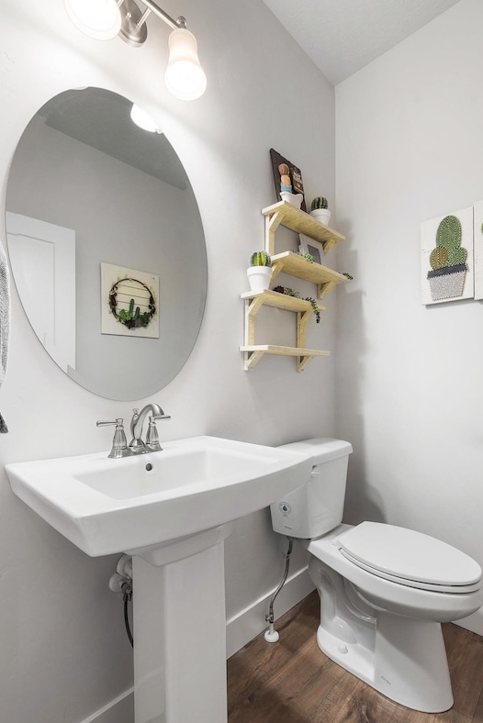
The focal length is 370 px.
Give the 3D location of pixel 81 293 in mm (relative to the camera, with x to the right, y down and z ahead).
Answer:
(-437, -183, 1045)

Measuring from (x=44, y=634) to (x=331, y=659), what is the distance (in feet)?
3.34

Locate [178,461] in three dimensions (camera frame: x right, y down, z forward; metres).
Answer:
(-0.18, 0.29, 1.05)

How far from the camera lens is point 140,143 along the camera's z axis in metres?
1.19

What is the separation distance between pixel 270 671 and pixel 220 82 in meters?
2.16

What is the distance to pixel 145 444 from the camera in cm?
105

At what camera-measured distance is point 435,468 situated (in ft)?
5.22

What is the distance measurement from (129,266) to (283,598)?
149 centimetres

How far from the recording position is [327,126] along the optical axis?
6.55 ft

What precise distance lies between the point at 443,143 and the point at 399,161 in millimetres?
191

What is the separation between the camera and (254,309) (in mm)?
1434

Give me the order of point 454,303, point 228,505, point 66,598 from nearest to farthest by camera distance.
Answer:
point 228,505 < point 66,598 < point 454,303

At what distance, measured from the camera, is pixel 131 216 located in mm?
1168

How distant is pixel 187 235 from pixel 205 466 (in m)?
0.77

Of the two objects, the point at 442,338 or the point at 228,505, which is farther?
the point at 442,338

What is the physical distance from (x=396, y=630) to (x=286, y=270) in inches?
55.2

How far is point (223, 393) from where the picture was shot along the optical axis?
1.38 m

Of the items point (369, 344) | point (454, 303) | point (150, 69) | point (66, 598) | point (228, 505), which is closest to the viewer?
point (228, 505)

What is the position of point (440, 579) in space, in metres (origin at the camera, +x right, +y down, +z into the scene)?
(0.59, 0.65, 1.04)

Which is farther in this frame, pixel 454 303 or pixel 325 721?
pixel 454 303

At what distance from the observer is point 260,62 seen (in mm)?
1622

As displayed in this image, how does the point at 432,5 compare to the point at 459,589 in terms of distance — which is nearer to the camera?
the point at 459,589

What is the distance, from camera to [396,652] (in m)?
1.14
